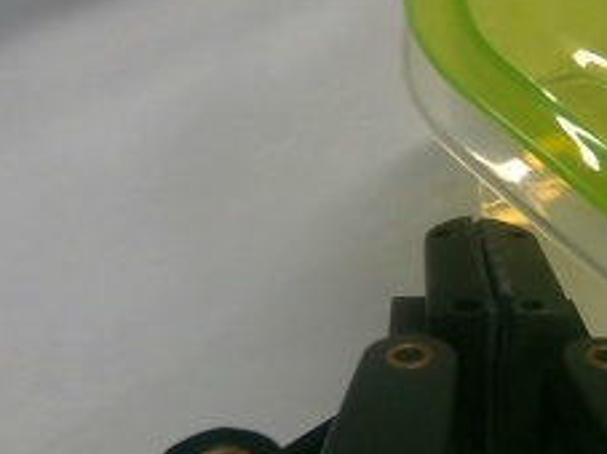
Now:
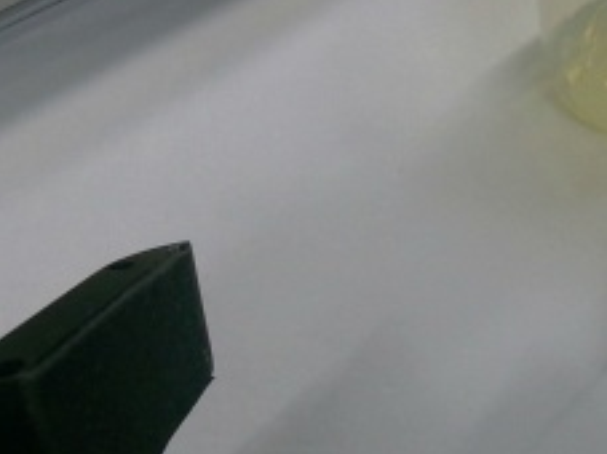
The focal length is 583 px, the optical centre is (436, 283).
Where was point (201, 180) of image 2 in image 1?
[326, 100]
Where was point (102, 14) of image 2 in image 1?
out of view
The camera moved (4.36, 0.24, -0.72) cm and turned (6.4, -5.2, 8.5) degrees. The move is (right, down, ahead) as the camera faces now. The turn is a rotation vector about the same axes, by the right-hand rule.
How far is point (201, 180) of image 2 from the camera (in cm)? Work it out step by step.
Match in image 1: (326, 100)
Lens distortion: small
Corrected for the turn = (326, 100) rotated by (-6.4, 5.2, -8.5) degrees = (362, 185)
Parallax in x = 362 - 201 = 161 px
Pixels from centre = 362 - 436 = -74 px
Depth = (focal length * move right - pixels from centre * move ahead) / parallax = (583 * 4.36 - (-74) * (-0.72)) / 161 = (2541.88 - 53.28) / 161 = 2488.6 / 161 = 15.5 cm
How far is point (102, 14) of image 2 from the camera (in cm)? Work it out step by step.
Match in image 1: out of view, so can't triangulate
Depth by eye: about 18.7 cm
